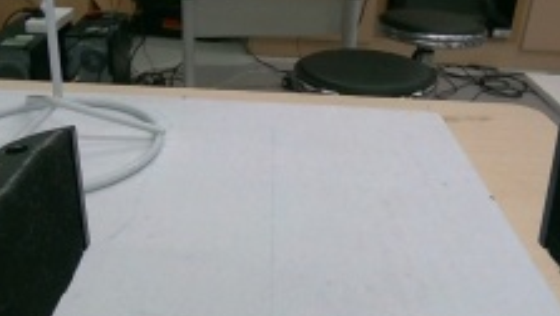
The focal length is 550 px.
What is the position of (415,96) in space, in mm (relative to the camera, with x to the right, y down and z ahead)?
(274, -126, 1116)

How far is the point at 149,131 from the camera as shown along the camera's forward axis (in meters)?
0.355

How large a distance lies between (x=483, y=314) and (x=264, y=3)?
1.722 m

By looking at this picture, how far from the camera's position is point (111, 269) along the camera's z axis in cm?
23.7

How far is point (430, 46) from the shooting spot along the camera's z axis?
1.552 m

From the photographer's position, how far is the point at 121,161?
324 millimetres

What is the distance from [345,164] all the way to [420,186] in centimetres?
4.7

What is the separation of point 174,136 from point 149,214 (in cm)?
9.2

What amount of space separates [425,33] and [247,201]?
136.1cm

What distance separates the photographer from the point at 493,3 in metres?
2.608

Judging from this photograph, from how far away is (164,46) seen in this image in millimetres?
2498

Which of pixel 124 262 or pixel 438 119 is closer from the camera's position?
pixel 124 262

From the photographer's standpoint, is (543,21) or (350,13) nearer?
(350,13)

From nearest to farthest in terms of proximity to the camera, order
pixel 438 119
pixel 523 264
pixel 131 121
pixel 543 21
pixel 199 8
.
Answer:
pixel 523 264
pixel 131 121
pixel 438 119
pixel 199 8
pixel 543 21

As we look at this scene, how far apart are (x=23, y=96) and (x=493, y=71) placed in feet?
8.273

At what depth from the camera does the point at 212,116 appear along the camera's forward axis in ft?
1.285

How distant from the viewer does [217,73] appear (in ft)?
7.769

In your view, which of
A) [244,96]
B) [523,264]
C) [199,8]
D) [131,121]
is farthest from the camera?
[199,8]

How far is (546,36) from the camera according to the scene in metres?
2.551

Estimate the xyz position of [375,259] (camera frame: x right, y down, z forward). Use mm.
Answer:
(44, 46, 255)

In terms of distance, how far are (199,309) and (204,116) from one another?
0.196 metres

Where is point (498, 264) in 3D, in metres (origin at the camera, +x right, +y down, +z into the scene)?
(0.100, 0.049, 0.257)

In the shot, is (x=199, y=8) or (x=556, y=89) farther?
(x=556, y=89)
